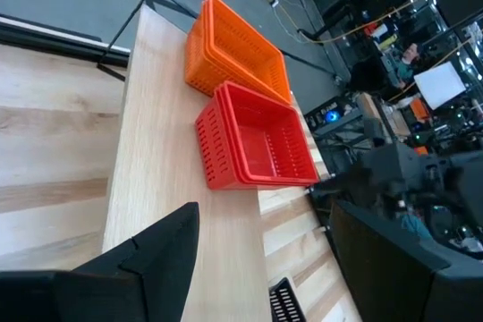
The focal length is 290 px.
What forward advance puts the fingertips level with the red basket seen at (x=256, y=155)? Answer in a sentence. The red basket seen at (x=256, y=155) is 11.5 in ahead.
How big is the sideways gap from the hand to the orange basket seen at (x=233, y=40), and which way? Reply in plain English. Roughly 0.7 in to the left for the orange basket seen at (x=233, y=40).
Along the approach direction, how far must the gripper still advance to reach the orange basket seen at (x=233, y=40)? Tell me briefly. The orange basket seen at (x=233, y=40): 15.1 in.
